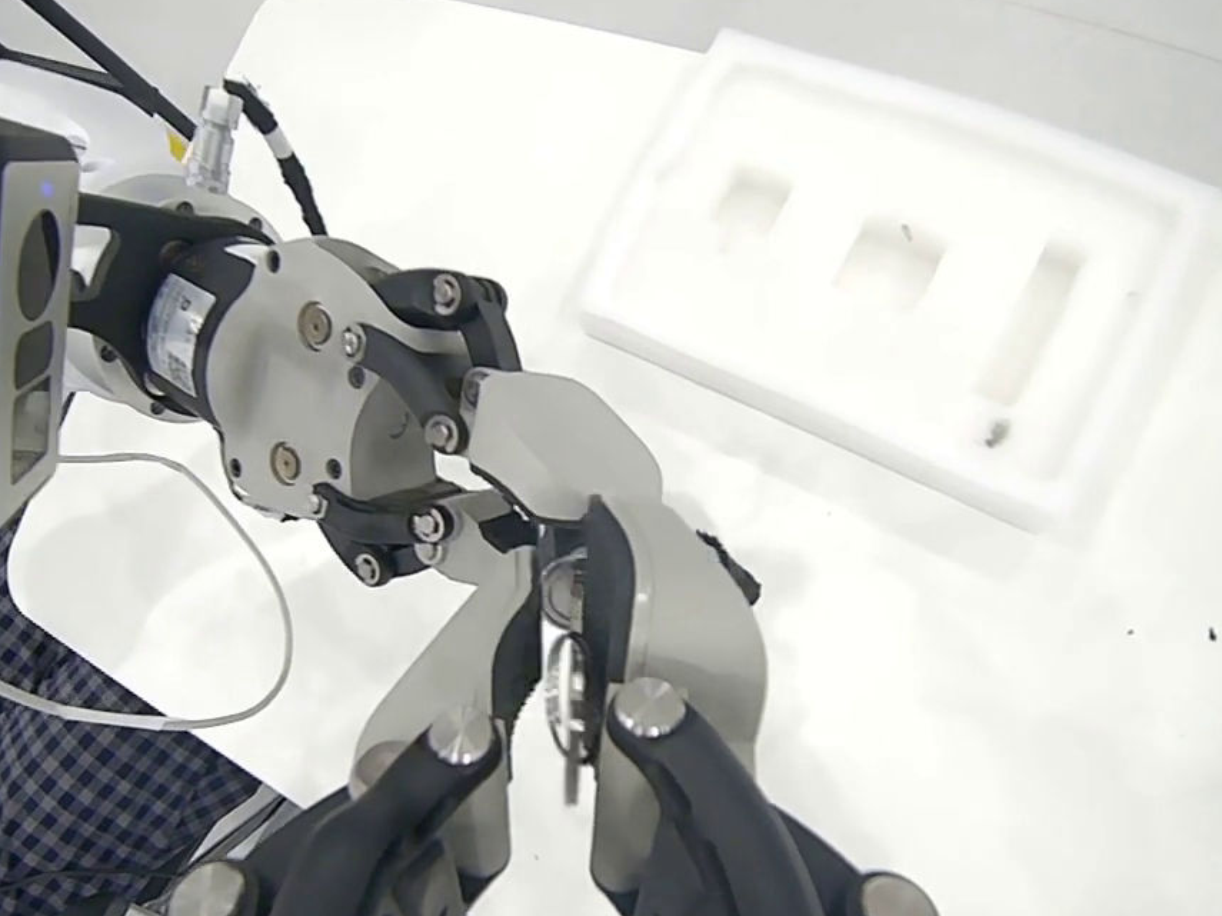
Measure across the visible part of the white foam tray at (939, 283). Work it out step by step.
Real size ≈ 32.0 cm
Edge pixels: (648, 148), (1150, 373)
Size in the image = √((1150 - 648)² + (373 - 148)²) = 550 px
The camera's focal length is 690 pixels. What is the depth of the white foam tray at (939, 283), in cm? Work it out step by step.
Distance = focal length · real size / size in the image = 690 · 32.0 / 550 = 40.1 cm
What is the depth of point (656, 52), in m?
0.464
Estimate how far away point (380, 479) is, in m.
0.192
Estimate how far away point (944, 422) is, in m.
0.378
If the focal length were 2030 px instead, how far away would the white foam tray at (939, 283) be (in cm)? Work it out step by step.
Distance = focal length · real size / size in the image = 2030 · 32.0 / 550 = 118.1 cm
